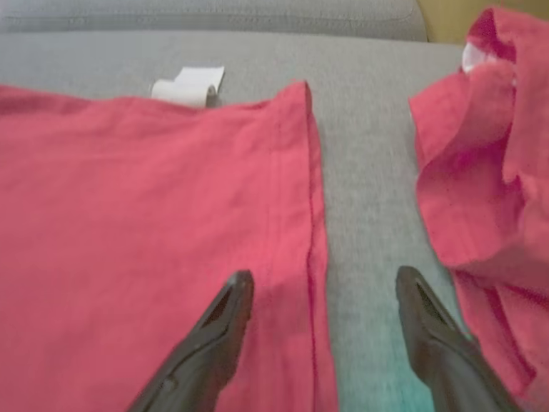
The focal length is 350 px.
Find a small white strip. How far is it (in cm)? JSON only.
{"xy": [189, 85], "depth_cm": 18.7}
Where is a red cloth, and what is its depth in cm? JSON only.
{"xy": [76, 253], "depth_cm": 11.9}
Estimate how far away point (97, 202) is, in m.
0.131
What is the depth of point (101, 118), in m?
0.155
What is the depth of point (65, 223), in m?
0.125
